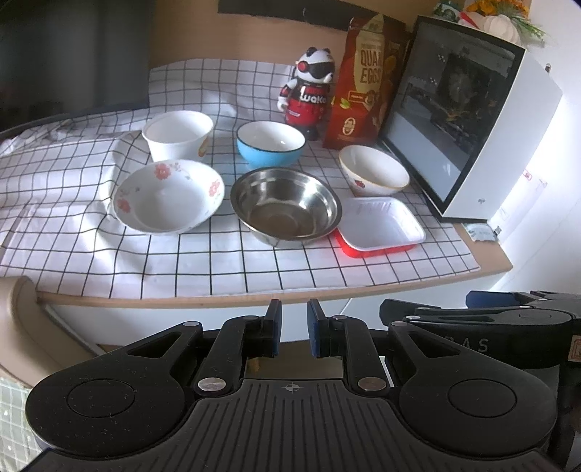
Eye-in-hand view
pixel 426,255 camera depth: 45 centimeters.
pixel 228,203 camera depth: 46 centimeters.
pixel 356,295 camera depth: 38 centimeters.
